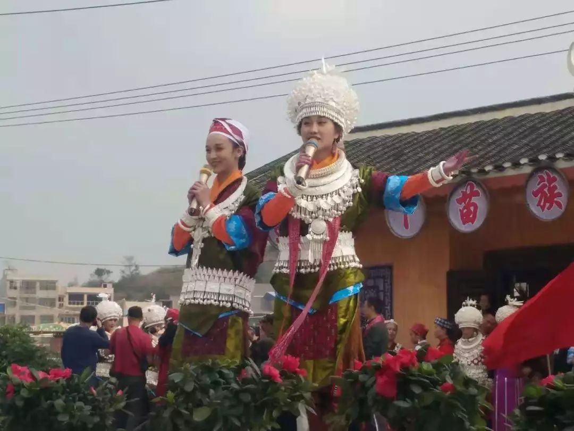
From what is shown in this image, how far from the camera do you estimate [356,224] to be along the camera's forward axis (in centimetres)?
427

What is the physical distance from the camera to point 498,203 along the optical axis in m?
8.09

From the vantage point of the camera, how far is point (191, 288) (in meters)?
4.55

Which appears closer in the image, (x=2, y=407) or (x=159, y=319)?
(x=2, y=407)

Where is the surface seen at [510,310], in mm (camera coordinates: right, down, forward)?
(1538, 653, 6043)

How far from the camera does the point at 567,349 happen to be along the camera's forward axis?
18.8 ft

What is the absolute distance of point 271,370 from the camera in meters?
3.59

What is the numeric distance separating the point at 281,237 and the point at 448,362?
1.17m

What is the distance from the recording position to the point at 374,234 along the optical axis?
9.19 m

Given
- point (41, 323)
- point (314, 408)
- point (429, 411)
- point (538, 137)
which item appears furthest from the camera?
point (41, 323)

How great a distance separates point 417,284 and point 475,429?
5.60m

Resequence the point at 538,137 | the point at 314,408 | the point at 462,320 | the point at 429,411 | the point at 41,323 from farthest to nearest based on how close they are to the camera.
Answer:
the point at 41,323
the point at 538,137
the point at 462,320
the point at 314,408
the point at 429,411

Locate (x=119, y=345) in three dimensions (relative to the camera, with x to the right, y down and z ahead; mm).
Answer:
(-1229, 952, 6434)

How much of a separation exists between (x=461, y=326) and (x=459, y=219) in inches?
55.6

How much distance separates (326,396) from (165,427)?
30.5 inches

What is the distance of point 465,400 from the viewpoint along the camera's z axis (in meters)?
3.27

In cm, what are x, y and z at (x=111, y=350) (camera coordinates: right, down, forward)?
(-131, 101, 657)

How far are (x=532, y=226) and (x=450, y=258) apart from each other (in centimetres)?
84

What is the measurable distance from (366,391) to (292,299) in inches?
32.2

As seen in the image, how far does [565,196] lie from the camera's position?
22.1ft

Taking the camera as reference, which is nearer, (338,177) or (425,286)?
(338,177)

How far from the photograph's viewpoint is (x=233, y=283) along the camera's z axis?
4527 millimetres

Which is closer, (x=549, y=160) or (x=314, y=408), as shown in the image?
(x=314, y=408)
